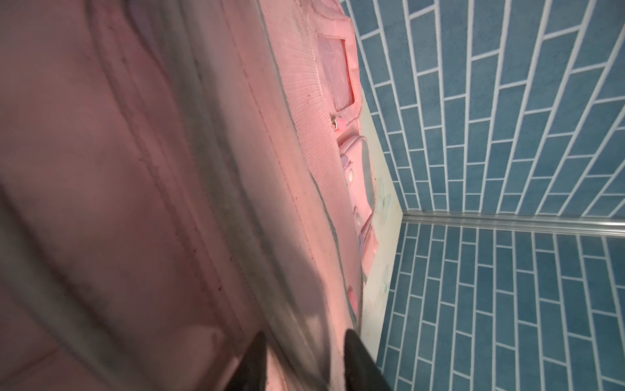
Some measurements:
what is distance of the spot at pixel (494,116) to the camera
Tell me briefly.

Roughly 43.1 centimetres.

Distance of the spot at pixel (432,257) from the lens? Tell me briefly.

Around 72.4 centimetres.

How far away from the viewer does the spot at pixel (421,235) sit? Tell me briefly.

I'd say 77.4 centimetres.

